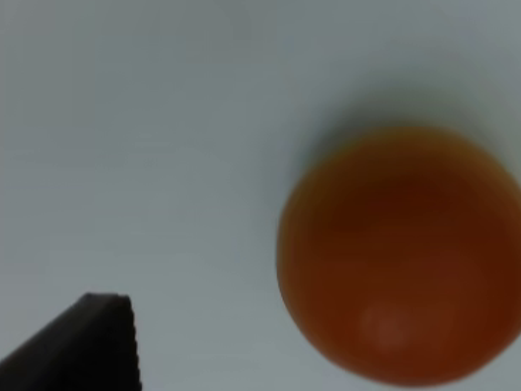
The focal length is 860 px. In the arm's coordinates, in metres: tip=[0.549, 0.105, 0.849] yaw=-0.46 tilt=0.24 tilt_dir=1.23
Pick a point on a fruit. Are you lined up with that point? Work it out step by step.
Fruit: at (409, 253)
Where the gripper would land: (398, 172)
Gap right in the picture ≈ 0.003 m
Gap up in the picture ≈ -0.017 m
Picture right, in the arm's axes = (cos(yaw), sin(yaw)) = (cos(-0.46), sin(-0.46)) = (0.896, -0.444)
Picture up, in the arm's axes = (-sin(yaw), cos(yaw)) = (0.444, 0.896)
Move = gap right · picture right + gap up · picture up = 0.003 · (0.896, -0.444) + (-0.017) · (0.444, 0.896) = (-0.005, -0.017) m
Goal = tip + move = (0.549, 0.105) + (-0.005, -0.017) = (0.544, 0.088) m
Distance to move = √((-0.005)² + (-0.017)²) = 0.018 m
Lined up (within 0.02 m)? 0.018 < 0.02, so yes
